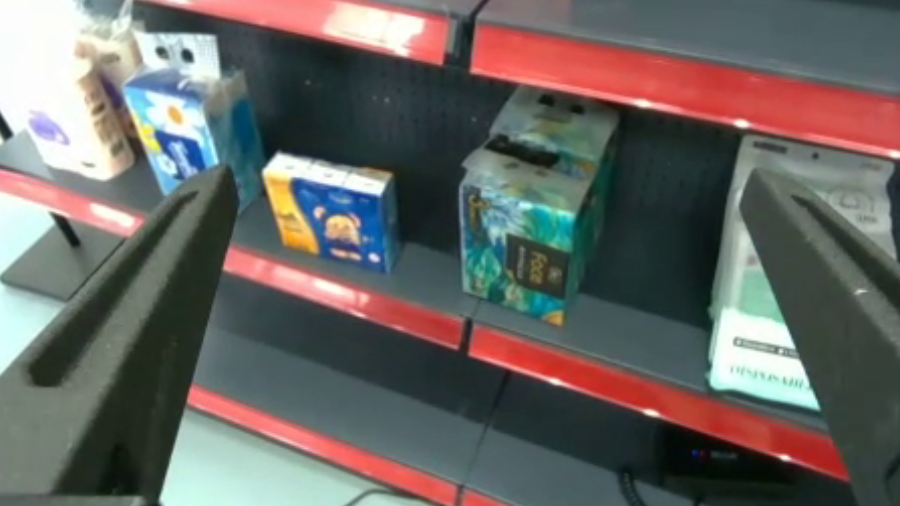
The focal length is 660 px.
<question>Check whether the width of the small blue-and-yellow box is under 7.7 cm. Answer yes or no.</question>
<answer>No</answer>
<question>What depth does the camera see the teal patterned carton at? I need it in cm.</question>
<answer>About 69.9 cm</answer>
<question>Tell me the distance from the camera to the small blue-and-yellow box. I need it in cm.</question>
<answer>About 80.2 cm</answer>
